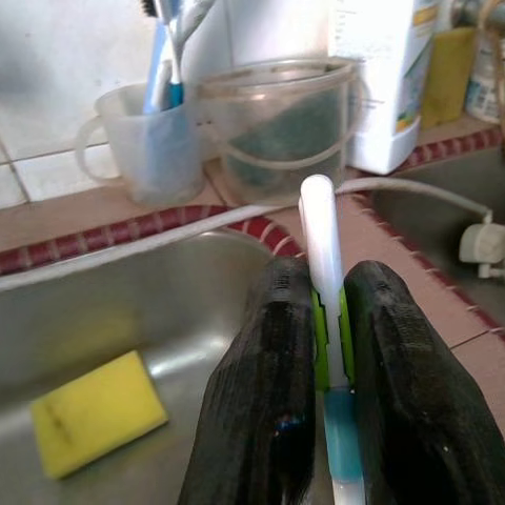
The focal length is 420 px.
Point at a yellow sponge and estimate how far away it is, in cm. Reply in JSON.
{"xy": [95, 411], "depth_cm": 34.4}
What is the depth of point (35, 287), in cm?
30.0
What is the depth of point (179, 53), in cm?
27.2
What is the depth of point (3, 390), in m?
0.34
